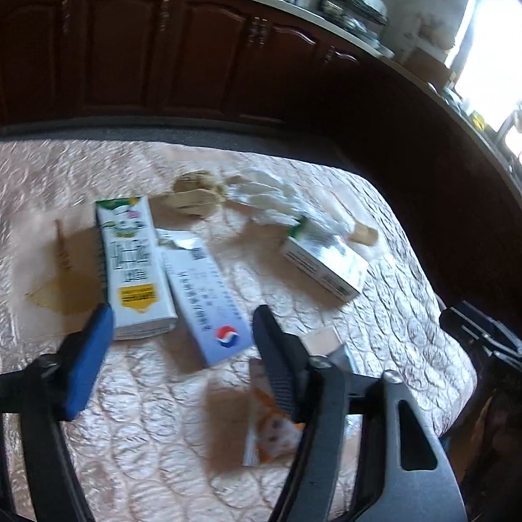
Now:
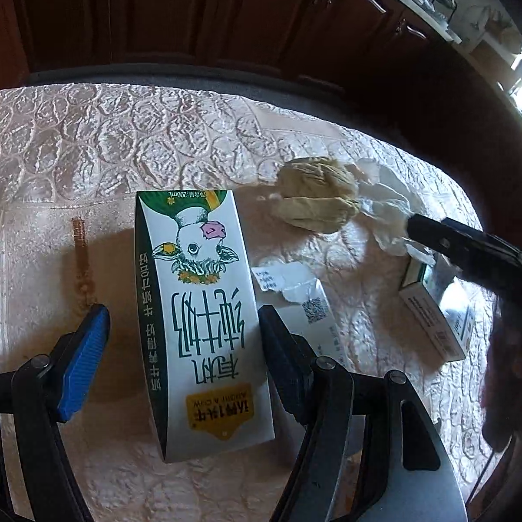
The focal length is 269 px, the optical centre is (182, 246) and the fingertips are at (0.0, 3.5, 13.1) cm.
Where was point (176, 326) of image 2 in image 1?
[113, 255]
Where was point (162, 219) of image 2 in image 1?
[106, 212]
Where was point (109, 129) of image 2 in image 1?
[74, 170]
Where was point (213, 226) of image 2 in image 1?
[133, 213]
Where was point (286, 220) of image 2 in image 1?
[177, 209]
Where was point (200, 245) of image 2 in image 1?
[126, 221]
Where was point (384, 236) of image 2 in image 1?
[260, 216]
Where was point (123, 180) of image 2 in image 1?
[83, 198]
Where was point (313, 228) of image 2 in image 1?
[196, 212]
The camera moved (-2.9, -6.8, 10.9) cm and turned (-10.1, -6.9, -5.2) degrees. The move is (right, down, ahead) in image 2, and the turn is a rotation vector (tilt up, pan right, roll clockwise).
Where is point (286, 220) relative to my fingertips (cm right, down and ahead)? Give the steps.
In image 1: (177, 209)
Lens distortion: too large to triangulate
Estimated depth ≈ 15.5 cm
Right of the camera ≈ 6.3 cm
Down from the camera ≈ -1.6 cm
From the fingertips = (right, down, depth) − fingertips = (6.3, -1.6, 15.5) − (0.0, 3.5, 13.1) = (6.3, -5.1, 2.4) cm
Would the fingertips close on that exact spot? no
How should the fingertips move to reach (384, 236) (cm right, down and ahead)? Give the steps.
In image 1: (260, 216)
Lens distortion: too large to triangulate
Estimated depth ≈ 16.7 cm
Right of the camera ≈ 15.9 cm
Down from the camera ≈ -0.7 cm
From the fingertips = (right, down, depth) − fingertips = (15.9, -0.7, 16.7) − (0.0, 3.5, 13.1) = (15.9, -4.2, 3.6) cm
Would the fingertips close on that exact spot? no
